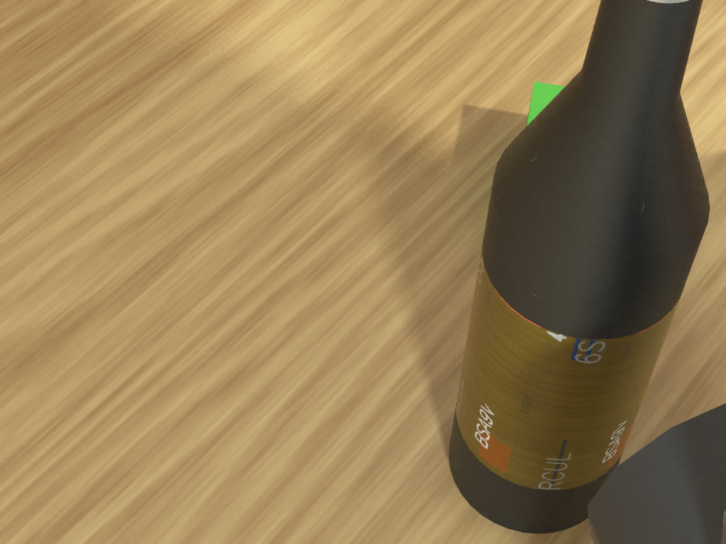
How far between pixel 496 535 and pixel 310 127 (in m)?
0.26

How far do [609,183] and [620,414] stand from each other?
0.13 meters

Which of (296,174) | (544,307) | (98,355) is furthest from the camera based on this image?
(296,174)

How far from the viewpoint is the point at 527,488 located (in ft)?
1.82

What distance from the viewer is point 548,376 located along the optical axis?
48.8 centimetres

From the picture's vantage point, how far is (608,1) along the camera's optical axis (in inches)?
15.30

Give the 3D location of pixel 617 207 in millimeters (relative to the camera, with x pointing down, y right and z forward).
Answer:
(-21, 82, 426)

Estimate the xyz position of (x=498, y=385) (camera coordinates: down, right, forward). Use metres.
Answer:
(0.044, 0.053, 0.512)

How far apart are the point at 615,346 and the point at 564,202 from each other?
68 millimetres

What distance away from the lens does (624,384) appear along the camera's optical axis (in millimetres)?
497

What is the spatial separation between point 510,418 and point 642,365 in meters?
0.06

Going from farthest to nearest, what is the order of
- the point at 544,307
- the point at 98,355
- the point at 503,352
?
the point at 98,355 → the point at 503,352 → the point at 544,307

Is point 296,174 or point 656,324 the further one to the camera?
point 296,174

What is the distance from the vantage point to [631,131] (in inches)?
16.26

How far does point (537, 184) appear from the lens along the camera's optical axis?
437mm

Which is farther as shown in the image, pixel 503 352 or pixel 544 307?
pixel 503 352

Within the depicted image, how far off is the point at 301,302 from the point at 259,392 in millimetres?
57

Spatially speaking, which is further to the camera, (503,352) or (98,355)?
(98,355)

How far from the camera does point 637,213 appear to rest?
1.401ft

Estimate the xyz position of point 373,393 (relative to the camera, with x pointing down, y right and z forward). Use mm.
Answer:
(58, 5, 627)

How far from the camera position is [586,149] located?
42.0cm

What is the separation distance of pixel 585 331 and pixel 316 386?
7.73 inches

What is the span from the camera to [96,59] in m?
0.76
